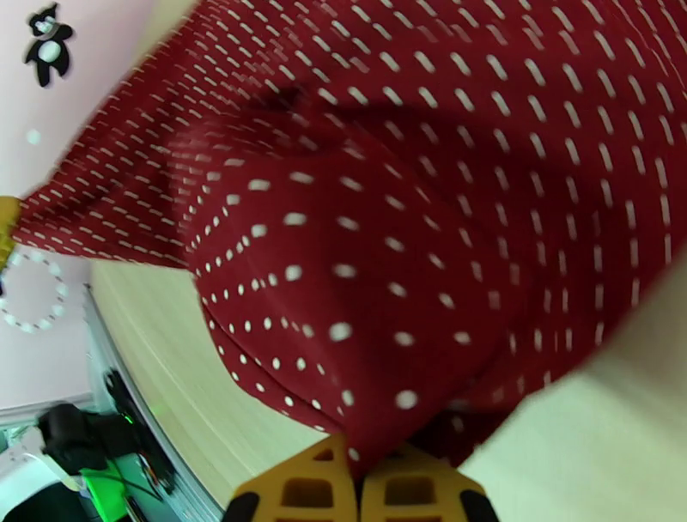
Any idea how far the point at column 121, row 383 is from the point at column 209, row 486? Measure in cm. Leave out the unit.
22.7
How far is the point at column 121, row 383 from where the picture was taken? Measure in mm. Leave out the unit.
401
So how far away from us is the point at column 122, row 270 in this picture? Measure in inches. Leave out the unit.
14.1
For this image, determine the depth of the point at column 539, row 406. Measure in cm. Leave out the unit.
11.5
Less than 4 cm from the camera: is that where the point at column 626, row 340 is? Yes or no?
No
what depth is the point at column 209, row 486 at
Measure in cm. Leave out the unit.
27.7
